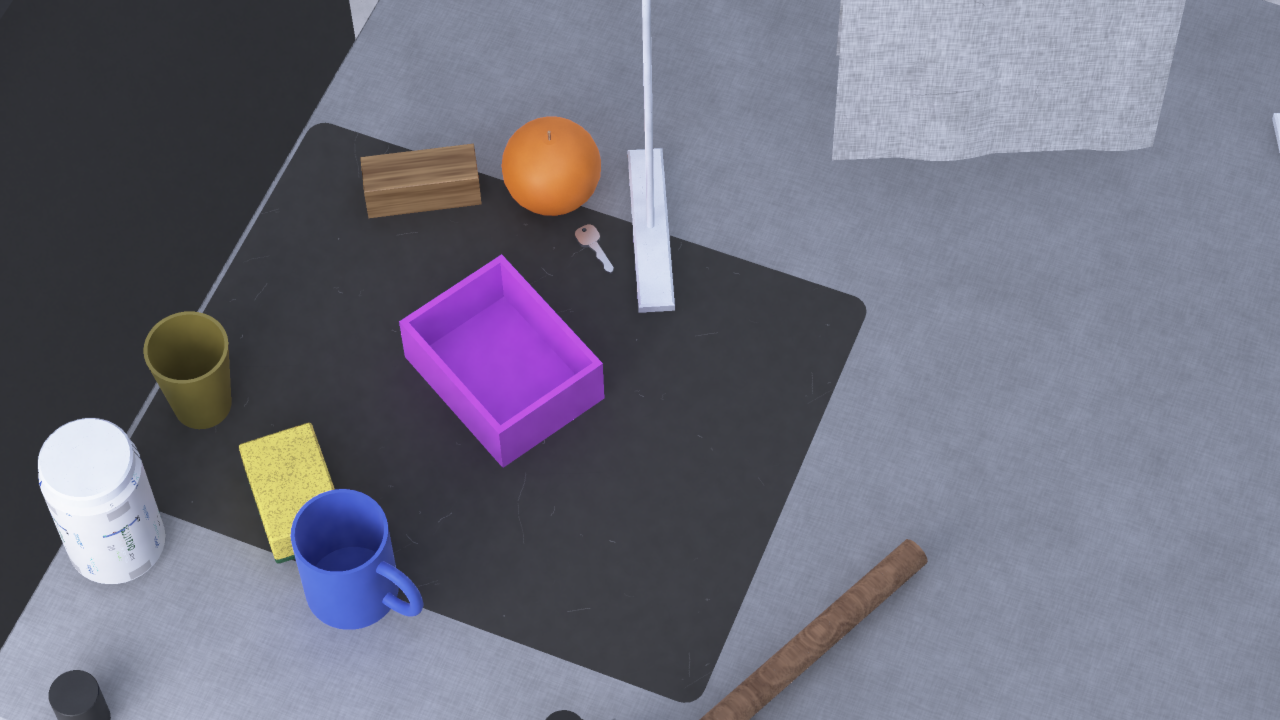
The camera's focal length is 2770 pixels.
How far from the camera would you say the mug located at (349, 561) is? about 2.17 metres
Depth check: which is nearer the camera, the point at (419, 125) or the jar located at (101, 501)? the jar located at (101, 501)
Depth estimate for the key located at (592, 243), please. about 2.33 metres
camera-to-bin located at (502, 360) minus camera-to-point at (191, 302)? about -0.63 metres
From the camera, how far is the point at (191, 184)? about 2.79 metres
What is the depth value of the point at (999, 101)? about 2.19 metres
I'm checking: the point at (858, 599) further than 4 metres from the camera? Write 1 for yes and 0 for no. 0
